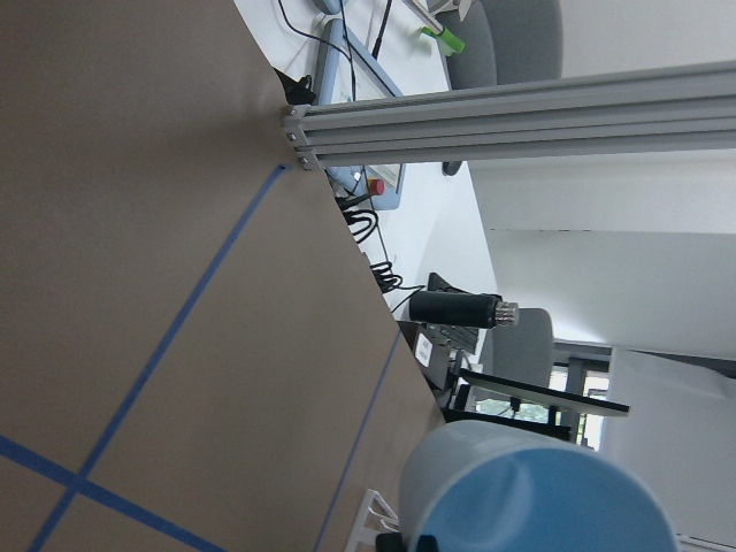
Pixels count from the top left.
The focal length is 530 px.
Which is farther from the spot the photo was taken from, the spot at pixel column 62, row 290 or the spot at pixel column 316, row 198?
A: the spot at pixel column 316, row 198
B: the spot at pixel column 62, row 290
A
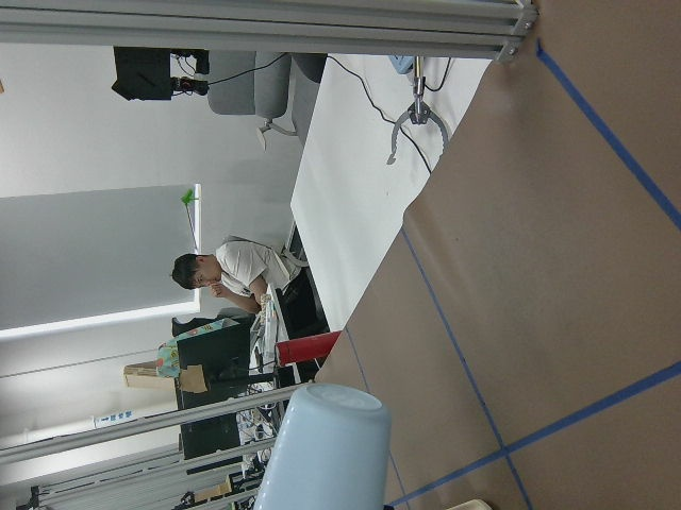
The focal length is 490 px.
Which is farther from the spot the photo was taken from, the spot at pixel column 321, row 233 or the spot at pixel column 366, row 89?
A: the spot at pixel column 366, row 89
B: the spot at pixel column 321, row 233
B
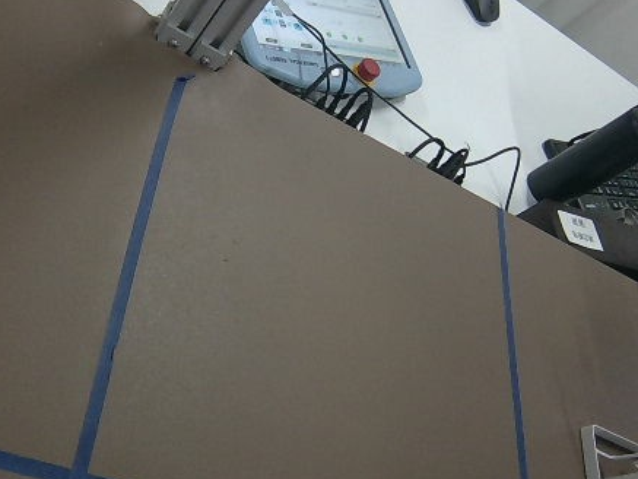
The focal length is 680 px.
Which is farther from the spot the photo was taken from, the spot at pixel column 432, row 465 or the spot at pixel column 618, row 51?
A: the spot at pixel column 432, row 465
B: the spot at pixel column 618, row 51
B
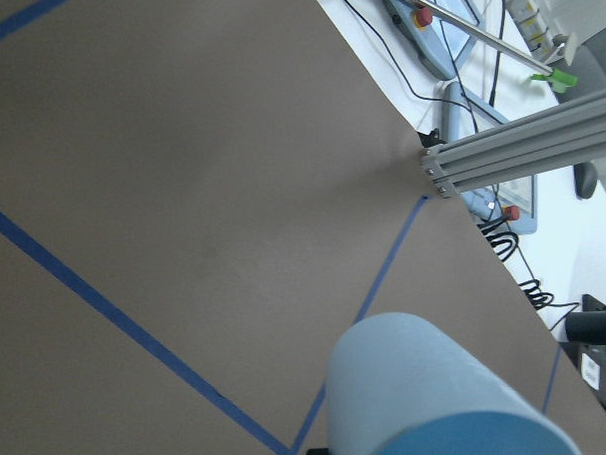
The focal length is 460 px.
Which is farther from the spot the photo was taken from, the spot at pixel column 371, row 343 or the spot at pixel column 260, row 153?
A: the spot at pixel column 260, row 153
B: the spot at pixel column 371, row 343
A
